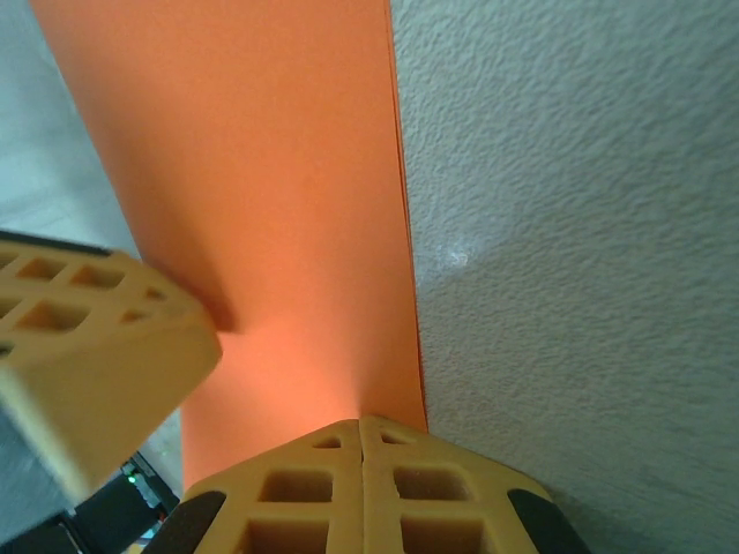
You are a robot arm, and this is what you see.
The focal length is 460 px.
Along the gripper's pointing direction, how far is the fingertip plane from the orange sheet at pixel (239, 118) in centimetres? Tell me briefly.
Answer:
0.7 cm in the pointing direction.
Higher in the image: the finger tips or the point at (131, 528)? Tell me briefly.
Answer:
In the image, the finger tips appear higher than the point at (131, 528).
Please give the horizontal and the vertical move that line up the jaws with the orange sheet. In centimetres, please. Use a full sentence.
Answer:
Move 2.1 cm to the left and 6.2 cm up to align with the orange sheet.
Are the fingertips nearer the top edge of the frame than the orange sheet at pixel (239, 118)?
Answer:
No.
